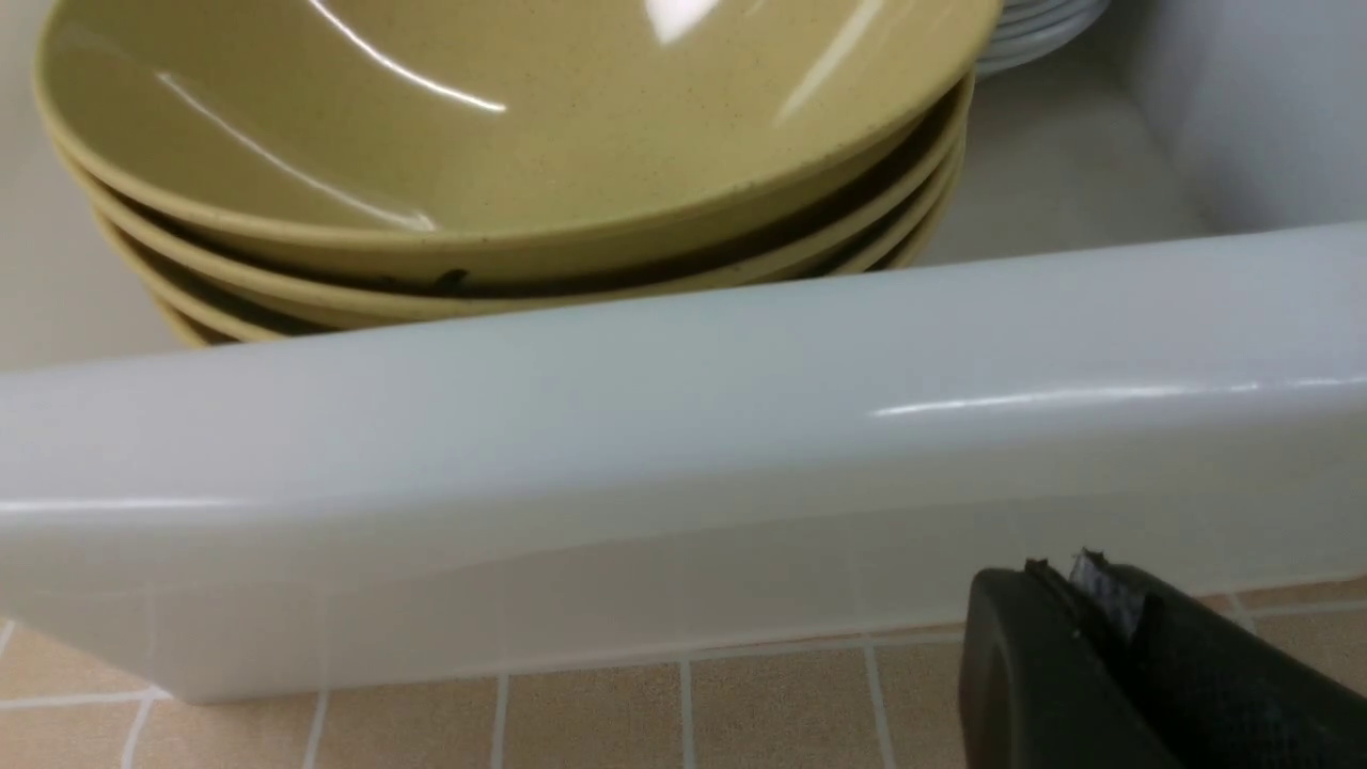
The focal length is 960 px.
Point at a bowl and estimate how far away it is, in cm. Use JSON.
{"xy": [476, 142], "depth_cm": 30.9}
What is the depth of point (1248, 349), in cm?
12.6
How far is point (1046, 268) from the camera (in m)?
0.135
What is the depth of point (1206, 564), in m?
0.222
